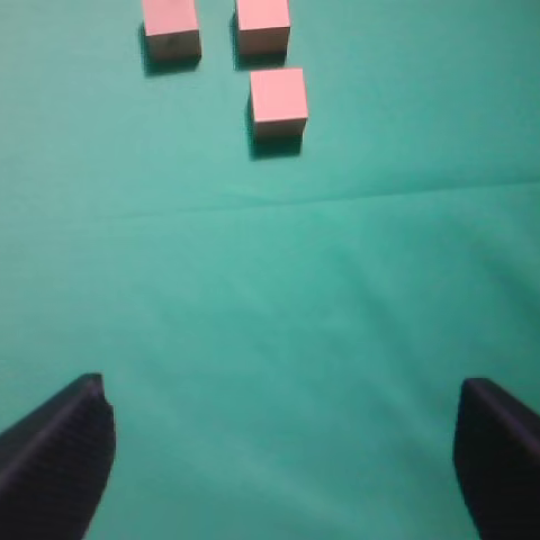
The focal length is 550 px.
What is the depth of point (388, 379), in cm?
32.3
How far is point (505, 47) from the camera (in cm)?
36.5
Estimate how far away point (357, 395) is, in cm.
32.0
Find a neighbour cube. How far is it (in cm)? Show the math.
Position in the image: (263, 19)
Edges: (239, 27), (289, 27)
Apparent size = 289 − 239 = 50 px
Physical size ≈ 2.9 cm
Depth = focal length × physical size / apparent size = 550 × 2.9 / 50 = 31.9 cm
